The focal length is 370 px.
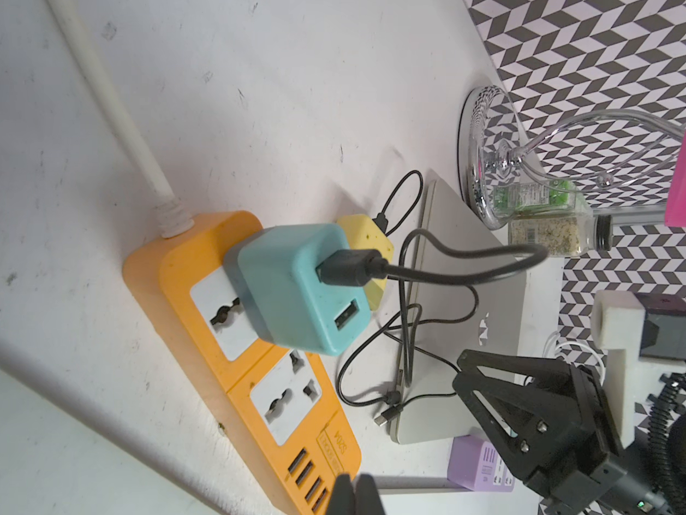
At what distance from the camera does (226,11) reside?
7.35 inches

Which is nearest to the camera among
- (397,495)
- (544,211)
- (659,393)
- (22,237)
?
(22,237)

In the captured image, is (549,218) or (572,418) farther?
(549,218)

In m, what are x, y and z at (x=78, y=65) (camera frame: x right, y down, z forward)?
(-0.099, -0.067, 0.135)

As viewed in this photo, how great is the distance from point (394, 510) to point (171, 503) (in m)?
0.214

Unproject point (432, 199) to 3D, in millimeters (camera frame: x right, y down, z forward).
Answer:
(81, -49, 341)

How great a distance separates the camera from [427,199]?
34.3cm

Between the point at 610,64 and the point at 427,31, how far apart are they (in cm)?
27.5

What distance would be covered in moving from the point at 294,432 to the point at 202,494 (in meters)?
0.054

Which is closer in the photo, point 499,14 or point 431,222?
point 431,222

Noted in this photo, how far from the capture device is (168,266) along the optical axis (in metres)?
0.130

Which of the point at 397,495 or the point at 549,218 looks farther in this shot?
the point at 549,218

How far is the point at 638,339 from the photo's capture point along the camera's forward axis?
0.759 ft

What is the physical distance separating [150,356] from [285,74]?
0.537 feet

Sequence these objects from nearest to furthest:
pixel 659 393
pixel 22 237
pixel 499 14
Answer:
pixel 22 237 < pixel 659 393 < pixel 499 14

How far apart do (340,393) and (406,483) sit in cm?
14.3

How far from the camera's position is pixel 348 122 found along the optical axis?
0.879 ft

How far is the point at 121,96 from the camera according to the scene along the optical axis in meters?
0.146

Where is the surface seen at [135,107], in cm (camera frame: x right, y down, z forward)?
(-8.7, -5.8, 15.1)

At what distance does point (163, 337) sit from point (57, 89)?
9.7cm

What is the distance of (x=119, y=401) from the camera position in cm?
14.5

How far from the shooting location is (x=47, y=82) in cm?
12.7

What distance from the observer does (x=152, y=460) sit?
0.509 feet
